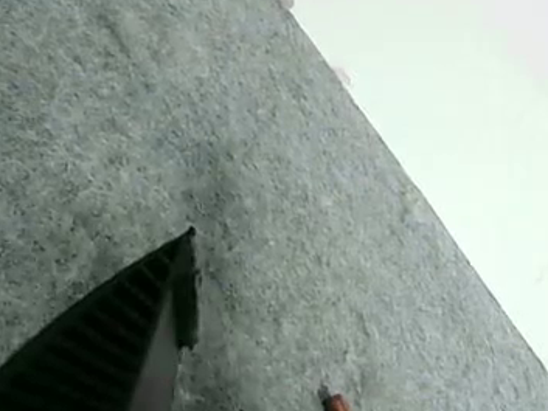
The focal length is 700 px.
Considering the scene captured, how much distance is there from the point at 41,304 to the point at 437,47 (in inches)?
12.17

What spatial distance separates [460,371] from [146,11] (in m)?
0.274

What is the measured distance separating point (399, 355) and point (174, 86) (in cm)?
18.4

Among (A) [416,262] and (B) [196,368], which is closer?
(B) [196,368]

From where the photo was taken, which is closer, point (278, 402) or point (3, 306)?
point (3, 306)

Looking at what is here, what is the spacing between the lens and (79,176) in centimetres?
24.3

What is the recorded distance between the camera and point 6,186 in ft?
0.710

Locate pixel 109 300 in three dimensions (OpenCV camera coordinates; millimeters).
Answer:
(-26, 15, 112)

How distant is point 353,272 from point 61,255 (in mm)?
185

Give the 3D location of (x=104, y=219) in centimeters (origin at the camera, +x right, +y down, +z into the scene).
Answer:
(-6.0, 0.5, 24.4)

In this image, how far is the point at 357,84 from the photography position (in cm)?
46.0

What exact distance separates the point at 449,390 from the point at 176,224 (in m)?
0.212

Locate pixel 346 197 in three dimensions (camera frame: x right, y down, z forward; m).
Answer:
(0.041, -0.005, 0.399)

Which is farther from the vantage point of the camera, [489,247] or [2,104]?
[489,247]

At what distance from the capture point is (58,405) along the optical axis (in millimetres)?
86

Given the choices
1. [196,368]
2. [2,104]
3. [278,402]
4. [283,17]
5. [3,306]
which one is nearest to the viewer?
[3,306]

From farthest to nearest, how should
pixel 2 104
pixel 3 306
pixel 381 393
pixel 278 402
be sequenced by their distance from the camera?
pixel 381 393, pixel 278 402, pixel 2 104, pixel 3 306

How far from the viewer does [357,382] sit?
0.333 meters

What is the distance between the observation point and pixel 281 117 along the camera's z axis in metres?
0.375

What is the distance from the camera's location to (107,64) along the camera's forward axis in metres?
0.278

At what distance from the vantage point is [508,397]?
46.8cm

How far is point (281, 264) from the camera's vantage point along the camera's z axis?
321 millimetres

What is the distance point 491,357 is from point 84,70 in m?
0.331
